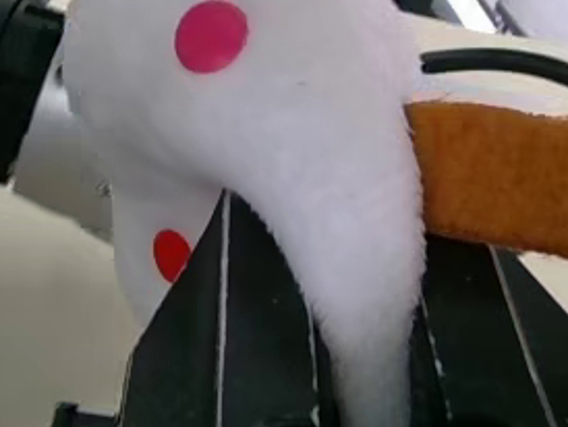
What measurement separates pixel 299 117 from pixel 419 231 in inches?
0.59

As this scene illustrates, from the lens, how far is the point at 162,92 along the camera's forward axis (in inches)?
3.69

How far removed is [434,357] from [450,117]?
21mm

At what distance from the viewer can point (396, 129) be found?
7.3 cm

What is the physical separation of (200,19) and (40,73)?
0.148m

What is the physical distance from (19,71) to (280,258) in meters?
0.176

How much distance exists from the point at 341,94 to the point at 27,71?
17.0 centimetres

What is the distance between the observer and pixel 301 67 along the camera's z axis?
79 millimetres

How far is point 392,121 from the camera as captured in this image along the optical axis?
74 mm

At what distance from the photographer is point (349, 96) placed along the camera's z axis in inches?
2.96

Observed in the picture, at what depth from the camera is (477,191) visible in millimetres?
68

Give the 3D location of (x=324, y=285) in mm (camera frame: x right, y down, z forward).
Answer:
(3, 6, 67)

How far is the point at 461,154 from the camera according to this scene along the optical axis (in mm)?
70

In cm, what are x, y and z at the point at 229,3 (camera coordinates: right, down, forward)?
(-0.6, -2.3, 8.9)

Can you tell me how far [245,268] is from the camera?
6.9 cm

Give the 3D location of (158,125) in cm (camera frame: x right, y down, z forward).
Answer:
(-1.5, -1.0, 9.5)

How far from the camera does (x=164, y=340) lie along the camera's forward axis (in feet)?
0.211

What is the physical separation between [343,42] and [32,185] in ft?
0.572
